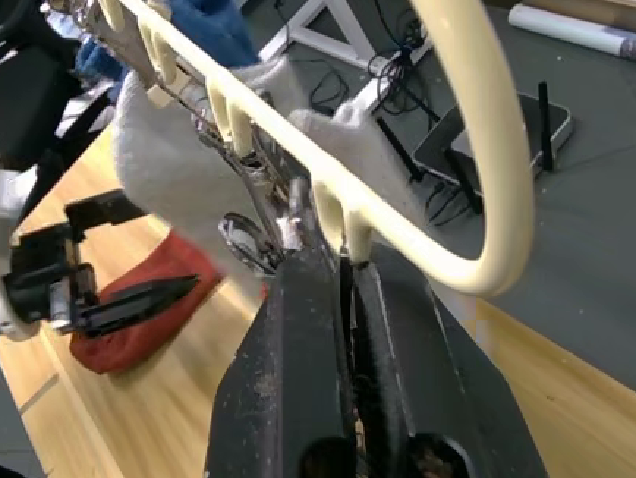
3D distance between point column 126, row 343 and point column 189, row 47	37.5 centimetres
distance from camera to point column 189, row 47	10.7 centimetres
point column 169, row 445–point column 229, row 96 distance	34.6 centimetres
point column 169, row 445 distance from viewpoint	39.1 centimetres
depth to point column 229, row 96	9.9 centimetres
camera-to-point column 115, row 462 distance	40.6 centimetres
3D distance between point column 115, row 462 and point column 416, row 305	39.6 centimetres
point column 311, row 169 vs point column 126, row 343 nearer	point column 311, row 169
